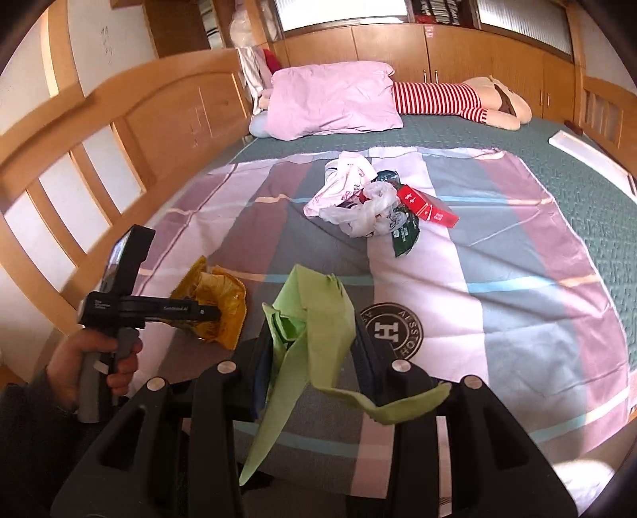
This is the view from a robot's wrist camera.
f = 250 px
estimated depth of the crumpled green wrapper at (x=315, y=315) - 10 centimeters
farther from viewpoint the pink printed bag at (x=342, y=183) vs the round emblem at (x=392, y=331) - the pink printed bag
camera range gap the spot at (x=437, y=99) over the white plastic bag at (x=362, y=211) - 42 centimeters
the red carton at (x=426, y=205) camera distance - 31 centimeters
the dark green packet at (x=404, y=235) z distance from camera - 34 centimeters
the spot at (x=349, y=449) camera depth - 18 centimeters
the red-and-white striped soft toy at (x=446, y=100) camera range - 75 centimeters
